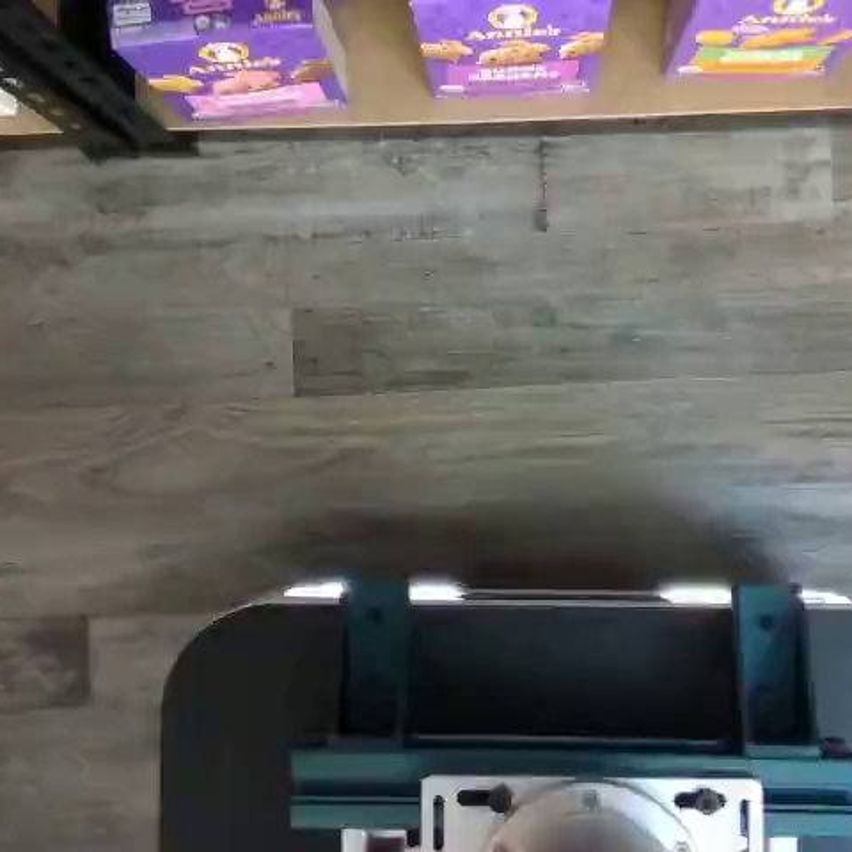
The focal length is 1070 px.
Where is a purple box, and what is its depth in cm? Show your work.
Pixel: (485, 48)
Opposite edges: (421, 48), (602, 48)
Apparent size = 602 - 421 = 181 px
Physical size ~ 13.8 cm
Depth = focal length * physical size / apparent size = 1070 * 13.8 / 181 = 81.6 cm
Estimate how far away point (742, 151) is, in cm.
98.9
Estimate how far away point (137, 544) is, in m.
1.00
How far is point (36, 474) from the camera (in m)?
1.00
